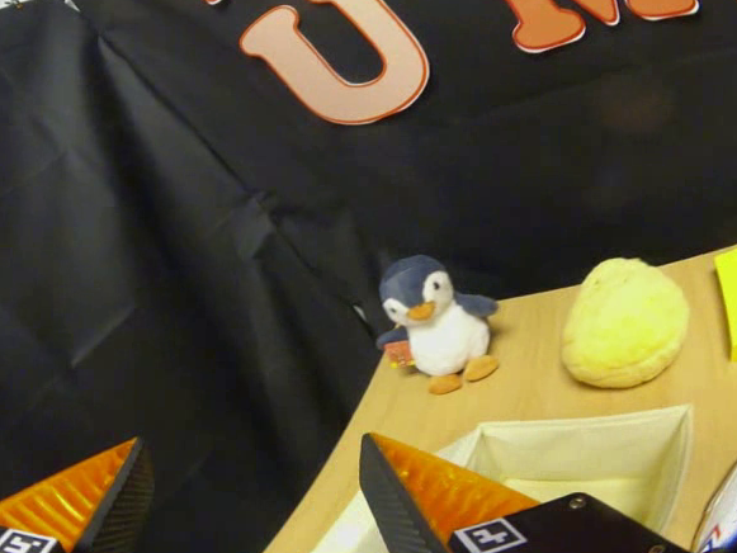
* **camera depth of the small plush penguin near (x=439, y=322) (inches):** 22.3
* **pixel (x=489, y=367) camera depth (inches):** 23.9
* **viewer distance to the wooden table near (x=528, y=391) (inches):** 21.5
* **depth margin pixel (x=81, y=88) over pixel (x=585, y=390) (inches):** 6.9
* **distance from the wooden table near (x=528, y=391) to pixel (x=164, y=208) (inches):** 31.0
